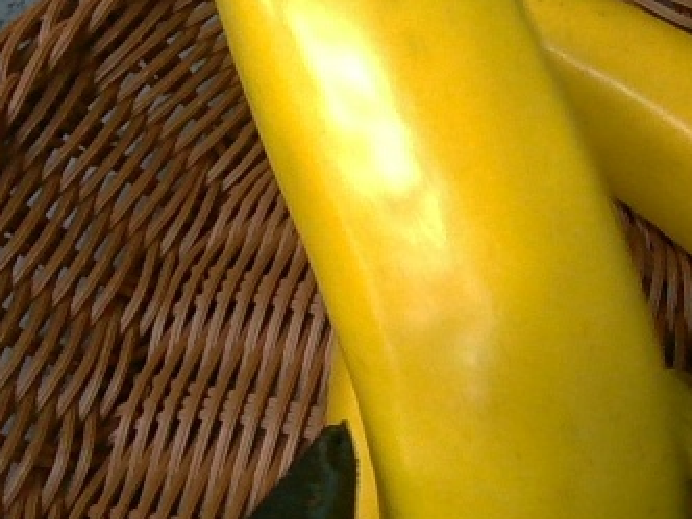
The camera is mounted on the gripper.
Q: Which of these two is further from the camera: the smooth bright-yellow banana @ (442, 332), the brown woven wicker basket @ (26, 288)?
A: the brown woven wicker basket
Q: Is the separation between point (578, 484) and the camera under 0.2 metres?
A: yes
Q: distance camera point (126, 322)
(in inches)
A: 8.6 inches
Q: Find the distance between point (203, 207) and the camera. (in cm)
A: 23.2 centimetres
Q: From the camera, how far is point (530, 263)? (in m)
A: 0.088 metres
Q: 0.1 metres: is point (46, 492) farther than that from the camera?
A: yes
